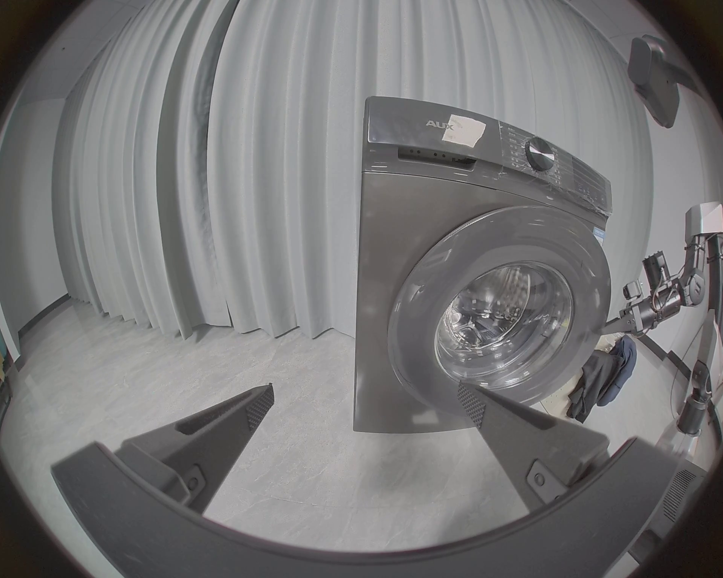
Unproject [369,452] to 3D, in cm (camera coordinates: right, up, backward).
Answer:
(2.5, -50.9, -50.1)

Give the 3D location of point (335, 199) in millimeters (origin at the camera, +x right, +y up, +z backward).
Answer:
(-108, 371, -764)

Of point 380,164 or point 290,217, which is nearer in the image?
point 380,164

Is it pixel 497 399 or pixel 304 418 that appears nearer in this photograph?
pixel 497 399

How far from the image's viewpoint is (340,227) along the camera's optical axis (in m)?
0.800

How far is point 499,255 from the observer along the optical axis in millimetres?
290

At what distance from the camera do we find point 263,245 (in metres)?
0.797

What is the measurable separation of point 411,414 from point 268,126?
45.71 inches

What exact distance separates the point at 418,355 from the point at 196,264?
3.503ft

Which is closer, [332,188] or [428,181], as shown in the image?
[428,181]

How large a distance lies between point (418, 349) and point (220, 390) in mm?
800

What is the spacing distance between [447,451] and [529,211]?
27.43 inches

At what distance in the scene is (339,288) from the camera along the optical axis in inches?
36.28

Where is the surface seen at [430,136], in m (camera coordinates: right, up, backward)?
(0.097, 0.217, -0.227)

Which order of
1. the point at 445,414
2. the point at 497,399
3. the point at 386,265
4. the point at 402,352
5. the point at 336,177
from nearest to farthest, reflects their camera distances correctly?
1. the point at 497,399
2. the point at 386,265
3. the point at 402,352
4. the point at 445,414
5. the point at 336,177

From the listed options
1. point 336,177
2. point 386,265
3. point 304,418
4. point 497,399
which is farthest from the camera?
point 336,177

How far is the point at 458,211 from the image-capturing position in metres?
0.277

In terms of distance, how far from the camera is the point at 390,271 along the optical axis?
327 millimetres

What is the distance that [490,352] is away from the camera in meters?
0.450

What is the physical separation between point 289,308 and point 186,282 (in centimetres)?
58.0

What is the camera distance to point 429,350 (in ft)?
1.224

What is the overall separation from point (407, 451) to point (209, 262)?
114.3 centimetres

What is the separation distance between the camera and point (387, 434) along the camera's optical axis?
0.560 m
